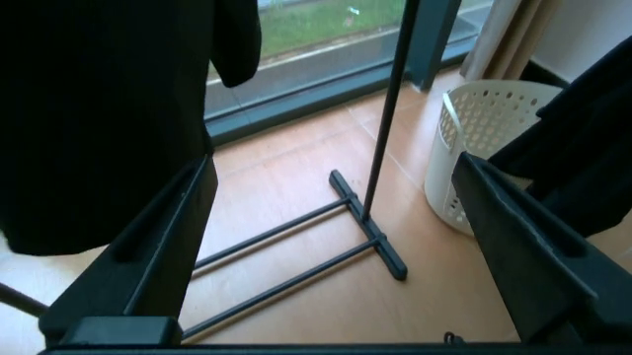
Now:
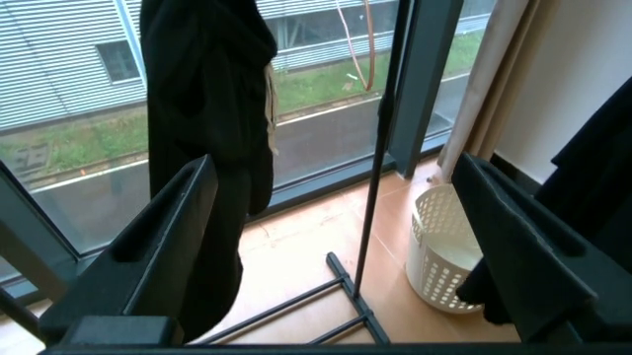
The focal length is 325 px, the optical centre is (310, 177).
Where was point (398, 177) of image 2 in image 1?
[413, 90]
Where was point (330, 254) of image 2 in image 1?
[334, 173]
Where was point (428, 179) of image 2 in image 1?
[448, 93]
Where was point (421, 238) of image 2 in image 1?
[454, 139]
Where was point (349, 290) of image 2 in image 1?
[357, 212]
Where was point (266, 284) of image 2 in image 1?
[258, 206]
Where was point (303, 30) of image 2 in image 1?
out of view
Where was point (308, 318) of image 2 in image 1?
[309, 243]
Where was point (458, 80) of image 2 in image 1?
out of view
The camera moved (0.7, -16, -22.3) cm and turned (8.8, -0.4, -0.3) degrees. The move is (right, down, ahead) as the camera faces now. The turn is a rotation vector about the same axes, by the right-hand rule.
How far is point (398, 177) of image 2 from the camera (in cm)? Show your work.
Same point in image 1: (413, 90)
Lens distortion: small
Corrected for the turn = (413, 90) rotated by (-8.8, 0.4, 0.3) degrees = (413, 142)
Shift in y = 142 - 177 = -35 px
Pixels from centre = 142 - 177 = -35 px
Depth = (focal length * move down - pixels from centre * move ahead) / shift = (325 * (-16) - (-35) * (-22.3)) / (-35) = (-5200 - 780.5) / (-35) = -5980.5 / (-35) = 170.9 cm
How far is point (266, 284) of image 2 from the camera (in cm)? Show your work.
Same point in image 1: (258, 206)
Lens distortion: small
Corrected for the turn = (258, 206) rotated by (-8.8, 0.4, 0.3) degrees = (259, 257)
Shift in y = 257 - 284 = -27 px
Pixels from centre = 257 - 177 = 80 px
Depth = (focal length * move down - pixels from centre * move ahead) / shift = (325 * (-16) - 80 * (-22.3)) / (-27) = (-5200 - (-1784)) / (-27) = -3416 / (-27) = 126.5 cm
